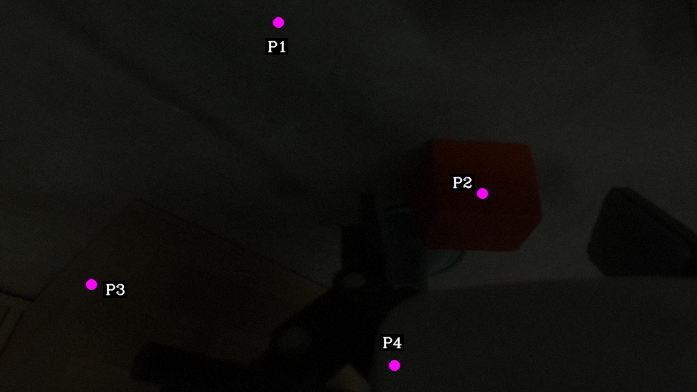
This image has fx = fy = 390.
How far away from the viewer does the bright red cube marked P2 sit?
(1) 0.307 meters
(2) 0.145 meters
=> 2
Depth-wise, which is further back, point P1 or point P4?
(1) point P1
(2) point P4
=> 1
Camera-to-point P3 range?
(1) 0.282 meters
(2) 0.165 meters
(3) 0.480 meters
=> 2
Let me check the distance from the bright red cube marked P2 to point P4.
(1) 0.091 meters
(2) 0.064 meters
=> 1
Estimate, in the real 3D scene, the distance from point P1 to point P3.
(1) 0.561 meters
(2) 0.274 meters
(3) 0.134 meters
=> 3
